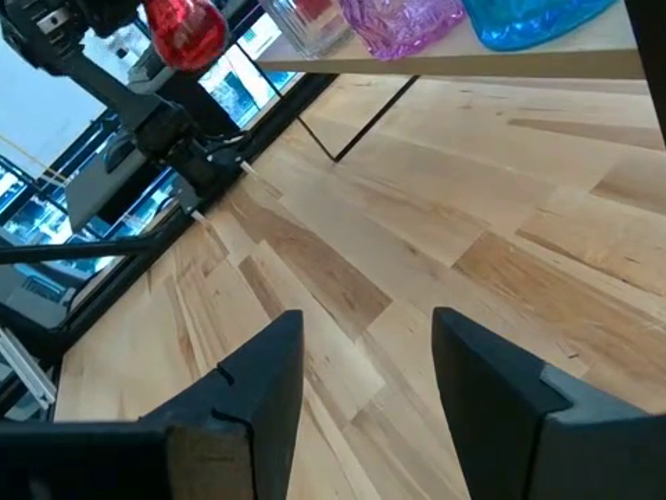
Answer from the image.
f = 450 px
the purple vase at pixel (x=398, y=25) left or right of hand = right
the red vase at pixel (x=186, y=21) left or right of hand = left
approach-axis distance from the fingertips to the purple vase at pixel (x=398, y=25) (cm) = 14.9
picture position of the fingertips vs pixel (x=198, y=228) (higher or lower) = lower
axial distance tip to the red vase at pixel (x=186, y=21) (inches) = 13.0
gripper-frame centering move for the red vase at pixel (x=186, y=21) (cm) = left: 13.2, up: 10.4
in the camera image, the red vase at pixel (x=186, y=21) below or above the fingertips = above
